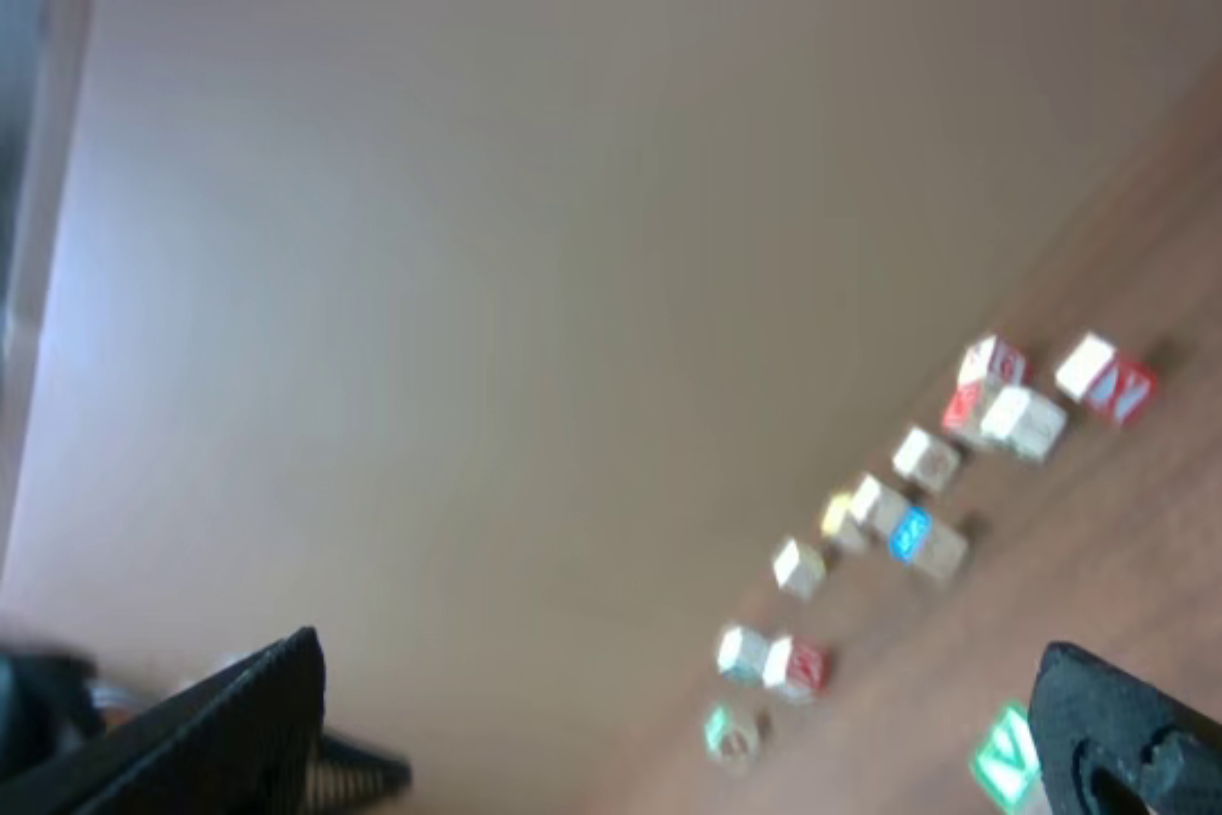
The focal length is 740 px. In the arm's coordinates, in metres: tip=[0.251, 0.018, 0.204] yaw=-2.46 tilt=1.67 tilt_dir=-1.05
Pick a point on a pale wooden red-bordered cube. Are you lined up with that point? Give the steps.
Pale wooden red-bordered cube: at (1105, 381)
Where the gripper would land if it went straight down: below the image
Offset right in the image ~ 0.094 m
Offset up in the image ~ 0.283 m
Image right, in the arm's axes = (cos(yaw), sin(yaw)) = (cos(-2.46), sin(-2.46)) = (-0.777, -0.630)
Image up, in the arm's axes = (-sin(yaw), cos(yaw)) = (0.630, -0.777)
Move = offset right * image right + offset up * image up = 0.094 * (-0.777, -0.630) + 0.283 * (0.630, -0.777) = (0.105, -0.279) m
Goal = tip + move = (0.251, 0.018) + (0.105, -0.279) = (0.356, -0.261) m
Length of the move = sqrt(0.105**2 + (-0.279)**2) = 0.298 m
Lined up (within 0.02 m)? 0.298 >= 0.02, so no
